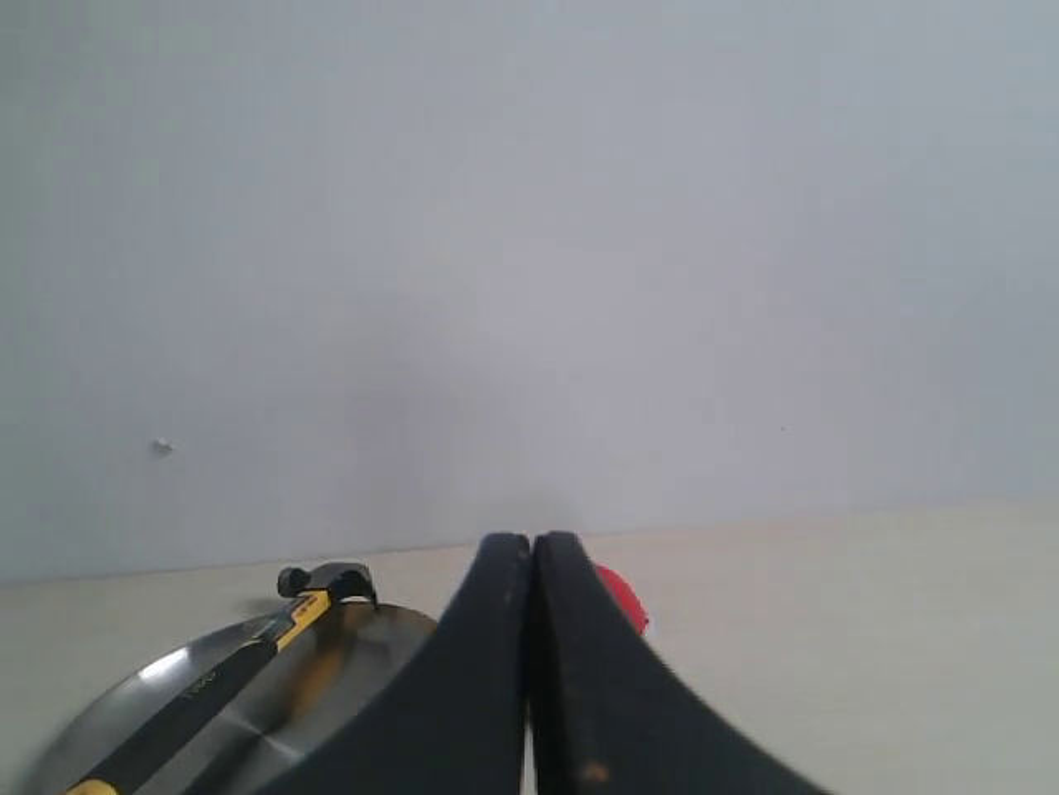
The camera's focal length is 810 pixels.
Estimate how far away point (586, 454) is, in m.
0.704
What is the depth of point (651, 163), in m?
0.623
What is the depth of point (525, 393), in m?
0.695
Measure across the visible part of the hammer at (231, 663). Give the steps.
True span ≈ 23.2 cm
Opposite edges: (94, 767), (363, 565)
Span in the image = sqrt((363 - 94)^2 + (767 - 565)^2) = 336 px
